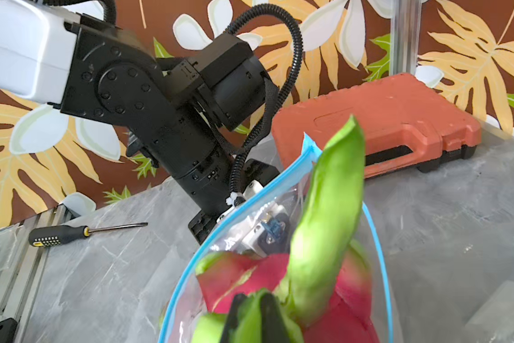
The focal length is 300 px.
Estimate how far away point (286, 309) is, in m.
0.084
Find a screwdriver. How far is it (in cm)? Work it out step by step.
Location: (52, 235)
Edges: (29, 239), (147, 225)
Size in the image = √((147 - 29)² + (239 - 225)²) = 119 px
Actual size ≈ 19.0 cm
Distance = focal length × actual size / size in the image = 300 × 19.0 / 119 = 47.9 cm
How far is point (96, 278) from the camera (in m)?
0.425
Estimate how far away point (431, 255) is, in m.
0.343
